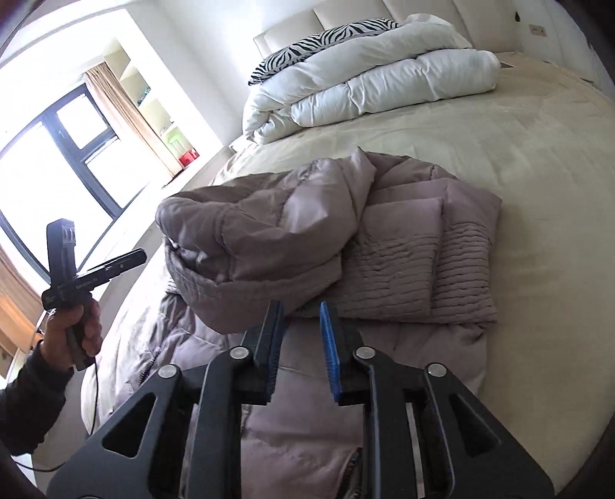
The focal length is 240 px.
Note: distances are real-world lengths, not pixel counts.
distance from pixel (348, 139) to pixel (388, 152): 0.16 meters
range to pixel (388, 152): 0.42 meters
viewer distance to pixel (128, 199): 1.89 meters
farther from camera (pixel (487, 183) vs pixel (107, 221)): Pixel (107, 221)
pixel (348, 139) distance from lens: 0.54 meters
less depth (pixel (298, 332) vs pixel (125, 141)): Pixel (298, 332)
